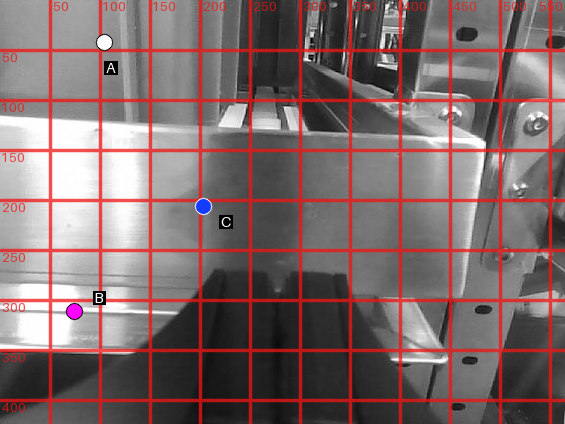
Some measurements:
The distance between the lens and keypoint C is 225 millimetres.
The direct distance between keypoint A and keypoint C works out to 85 millimetres.
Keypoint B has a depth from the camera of 233 millimetres.
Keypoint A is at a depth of 233 millimetres.
